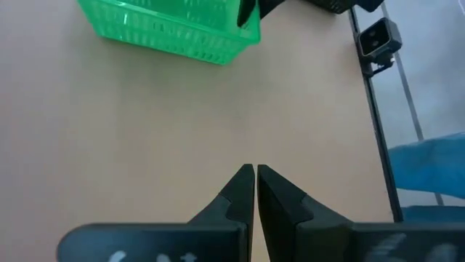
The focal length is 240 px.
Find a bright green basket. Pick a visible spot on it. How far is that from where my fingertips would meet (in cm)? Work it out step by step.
Where the fingertips would meet: at (256, 174), depth ≈ 11.0 cm
Bright green basket: at (189, 28), depth ≈ 19.6 cm
Ahead = object depth − fingertip depth = 19.6 − 11.0 = 8.6 cm
Right of the fingertips ≈ -4.7 cm
Down from the fingertips ≈ -10.7 cm
Straight-line distance = √(ahead² + right² + down²) = √(8.6² + (-4.7)² + (-10.7)²) = 14.5 cm
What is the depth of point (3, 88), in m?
0.182
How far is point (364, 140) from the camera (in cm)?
32.7
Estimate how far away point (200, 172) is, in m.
0.224
